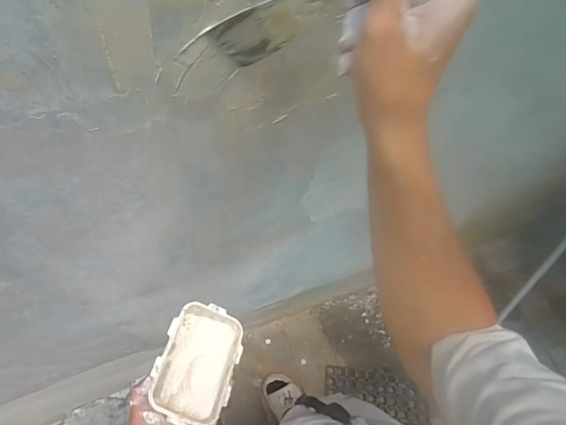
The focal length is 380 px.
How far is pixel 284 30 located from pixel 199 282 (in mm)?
595

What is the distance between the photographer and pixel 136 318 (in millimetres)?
832

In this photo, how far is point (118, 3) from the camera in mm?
221

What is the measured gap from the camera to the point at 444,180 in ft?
4.948

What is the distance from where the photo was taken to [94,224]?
0.445m

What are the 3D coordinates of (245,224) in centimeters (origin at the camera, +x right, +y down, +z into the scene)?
(-6.5, 1.8, 62.4)

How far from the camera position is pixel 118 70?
0.265m

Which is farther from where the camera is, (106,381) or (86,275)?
(106,381)

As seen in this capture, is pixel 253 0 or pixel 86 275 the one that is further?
pixel 86 275

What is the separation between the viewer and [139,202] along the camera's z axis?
43.4cm

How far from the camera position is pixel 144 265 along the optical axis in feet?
2.018

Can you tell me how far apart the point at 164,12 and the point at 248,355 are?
4.573ft

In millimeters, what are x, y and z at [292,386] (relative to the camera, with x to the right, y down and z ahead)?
(25, 601, 1403)

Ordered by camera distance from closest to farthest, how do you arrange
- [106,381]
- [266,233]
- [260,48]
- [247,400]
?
[260,48]
[266,233]
[247,400]
[106,381]

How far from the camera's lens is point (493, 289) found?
160.2cm

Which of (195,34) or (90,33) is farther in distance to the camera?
(195,34)

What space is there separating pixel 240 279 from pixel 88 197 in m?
0.507

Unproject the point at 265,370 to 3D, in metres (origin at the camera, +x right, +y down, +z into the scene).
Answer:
(-0.074, 0.572, 1.457)

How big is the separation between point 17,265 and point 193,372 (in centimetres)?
27.3

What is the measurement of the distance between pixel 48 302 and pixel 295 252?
0.491 meters

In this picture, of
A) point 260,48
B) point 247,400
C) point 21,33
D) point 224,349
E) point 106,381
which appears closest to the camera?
point 21,33

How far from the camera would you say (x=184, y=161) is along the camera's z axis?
1.309 ft

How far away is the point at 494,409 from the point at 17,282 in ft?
1.807
